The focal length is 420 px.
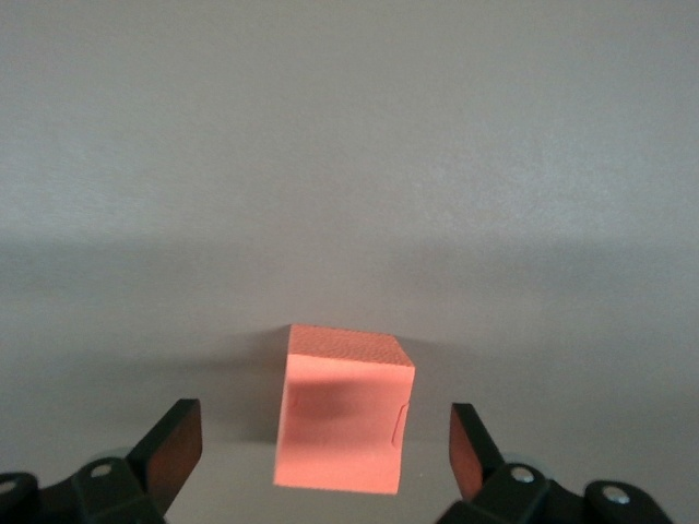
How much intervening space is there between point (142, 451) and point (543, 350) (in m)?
0.224

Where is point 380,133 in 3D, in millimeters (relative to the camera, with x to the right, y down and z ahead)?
(15, -74, 236)

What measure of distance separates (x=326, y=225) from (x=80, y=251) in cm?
13.4

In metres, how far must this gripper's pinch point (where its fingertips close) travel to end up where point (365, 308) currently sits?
0.091

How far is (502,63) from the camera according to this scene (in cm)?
23.8

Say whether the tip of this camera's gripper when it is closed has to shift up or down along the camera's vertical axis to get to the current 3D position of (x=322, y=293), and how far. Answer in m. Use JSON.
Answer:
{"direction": "up", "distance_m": 0.047}

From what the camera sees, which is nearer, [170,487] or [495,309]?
[170,487]

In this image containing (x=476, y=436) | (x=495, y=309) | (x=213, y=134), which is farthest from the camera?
(x=495, y=309)

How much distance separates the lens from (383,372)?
0.620 feet

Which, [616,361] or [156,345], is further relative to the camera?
[616,361]

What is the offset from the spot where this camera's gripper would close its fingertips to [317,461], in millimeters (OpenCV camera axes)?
(-6, 25, 24)

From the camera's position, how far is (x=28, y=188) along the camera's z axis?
0.223 metres

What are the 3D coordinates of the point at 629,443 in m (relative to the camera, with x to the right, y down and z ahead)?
(0.177, 0.113, 0.268)

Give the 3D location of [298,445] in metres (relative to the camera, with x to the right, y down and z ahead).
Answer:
(-0.024, 0.079, 0.186)

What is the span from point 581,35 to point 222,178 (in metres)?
0.220

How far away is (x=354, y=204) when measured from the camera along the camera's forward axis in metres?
0.239

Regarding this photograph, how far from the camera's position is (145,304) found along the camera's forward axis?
23.4 cm

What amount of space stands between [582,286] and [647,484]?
139 millimetres

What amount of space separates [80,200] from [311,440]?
6.91 inches

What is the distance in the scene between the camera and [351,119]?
9.21 inches

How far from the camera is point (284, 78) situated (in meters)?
0.229

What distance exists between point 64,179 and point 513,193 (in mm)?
249

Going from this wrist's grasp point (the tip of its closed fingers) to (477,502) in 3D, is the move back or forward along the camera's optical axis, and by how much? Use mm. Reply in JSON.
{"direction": "back", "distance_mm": 75}

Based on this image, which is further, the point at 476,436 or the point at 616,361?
the point at 616,361

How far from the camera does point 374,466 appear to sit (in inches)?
7.53

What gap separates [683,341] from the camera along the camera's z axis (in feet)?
0.868

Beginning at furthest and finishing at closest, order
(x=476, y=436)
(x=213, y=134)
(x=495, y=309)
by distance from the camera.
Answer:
(x=495, y=309), (x=213, y=134), (x=476, y=436)
